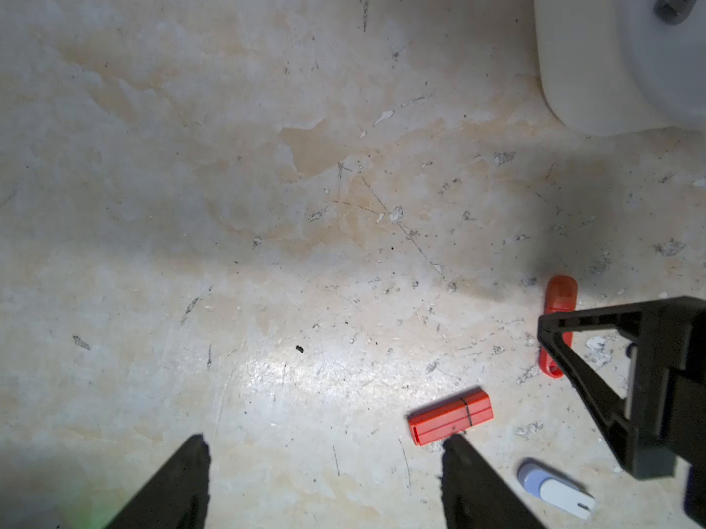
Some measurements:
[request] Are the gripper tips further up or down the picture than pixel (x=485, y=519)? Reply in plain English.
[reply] In the picture, the gripper tips appear further up.
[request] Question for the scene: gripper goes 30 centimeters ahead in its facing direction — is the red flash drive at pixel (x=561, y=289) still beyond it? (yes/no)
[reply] No.
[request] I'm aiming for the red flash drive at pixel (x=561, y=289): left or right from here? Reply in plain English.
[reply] Compared with the jaws, the red flash drive at pixel (x=561, y=289) is off to the right.
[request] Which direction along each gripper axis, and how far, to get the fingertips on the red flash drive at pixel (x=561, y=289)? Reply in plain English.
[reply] In the gripper frame, the offset from the fingertips to the red flash drive at pixel (x=561, y=289) is 14.5 centimeters right, 2.7 centimeters down and 12.4 centimeters forward.
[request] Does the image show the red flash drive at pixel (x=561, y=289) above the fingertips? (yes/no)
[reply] Yes.
